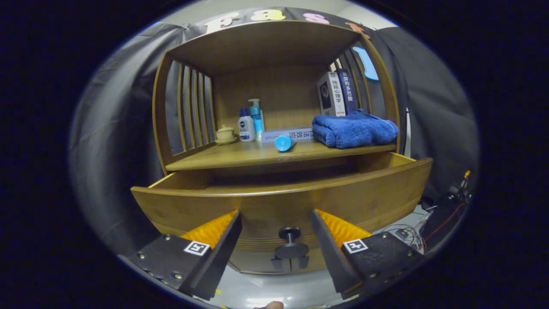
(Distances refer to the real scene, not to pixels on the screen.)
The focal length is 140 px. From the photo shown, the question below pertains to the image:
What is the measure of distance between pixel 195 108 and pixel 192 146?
0.505 ft

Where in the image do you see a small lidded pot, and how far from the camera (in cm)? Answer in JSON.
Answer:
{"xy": [225, 134], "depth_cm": 47.3}

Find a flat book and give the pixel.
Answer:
[287,134]

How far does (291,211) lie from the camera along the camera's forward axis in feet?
0.459

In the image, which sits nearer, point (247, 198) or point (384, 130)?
point (247, 198)

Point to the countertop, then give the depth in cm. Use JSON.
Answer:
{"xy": [240, 159], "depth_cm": 24.6}

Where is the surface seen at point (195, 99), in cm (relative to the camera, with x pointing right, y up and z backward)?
(-28.9, 24.3, -38.9)

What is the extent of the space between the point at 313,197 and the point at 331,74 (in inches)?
17.20

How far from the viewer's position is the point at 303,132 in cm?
40.6

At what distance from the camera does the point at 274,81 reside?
0.502m

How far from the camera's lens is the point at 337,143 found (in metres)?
0.234

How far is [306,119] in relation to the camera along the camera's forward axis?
1.799 ft

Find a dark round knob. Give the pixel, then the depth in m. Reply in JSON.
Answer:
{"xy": [290, 234], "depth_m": 0.136}

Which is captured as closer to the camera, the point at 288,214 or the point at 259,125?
the point at 288,214

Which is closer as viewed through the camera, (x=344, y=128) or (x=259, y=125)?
(x=344, y=128)

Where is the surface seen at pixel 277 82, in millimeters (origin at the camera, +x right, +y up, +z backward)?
(0, 371, -503)

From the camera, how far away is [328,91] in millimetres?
392

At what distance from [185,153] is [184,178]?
10.4cm

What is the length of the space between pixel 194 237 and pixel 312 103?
600 millimetres

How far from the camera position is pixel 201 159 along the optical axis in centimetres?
29.8

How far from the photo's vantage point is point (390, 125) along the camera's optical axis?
0.208 meters

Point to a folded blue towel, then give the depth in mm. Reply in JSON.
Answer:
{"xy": [354, 129], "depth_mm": 222}
